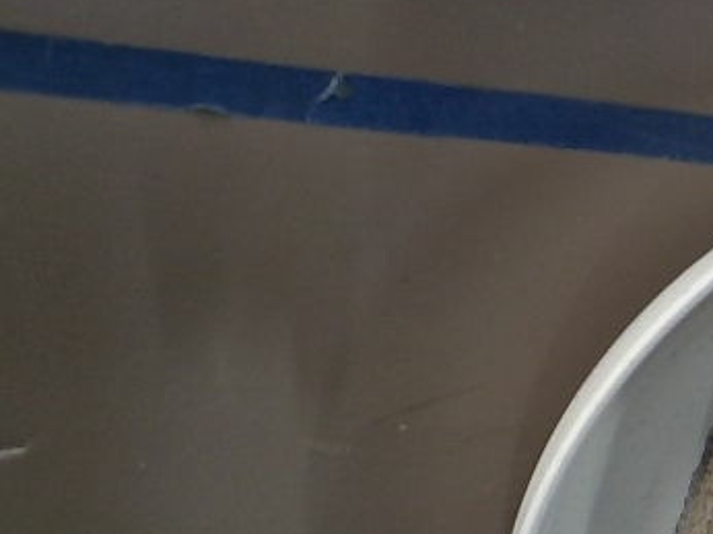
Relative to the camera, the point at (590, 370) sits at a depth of 20.0 centimetres.
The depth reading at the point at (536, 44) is 17.3 centimetres.
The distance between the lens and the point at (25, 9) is 15.6 centimetres.
